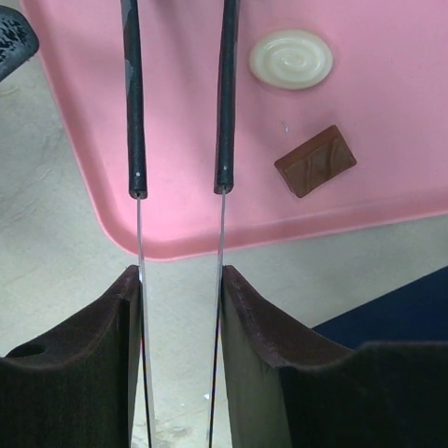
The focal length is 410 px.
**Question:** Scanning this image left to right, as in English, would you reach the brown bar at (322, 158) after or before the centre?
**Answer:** after

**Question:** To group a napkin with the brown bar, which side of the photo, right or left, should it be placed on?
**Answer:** right

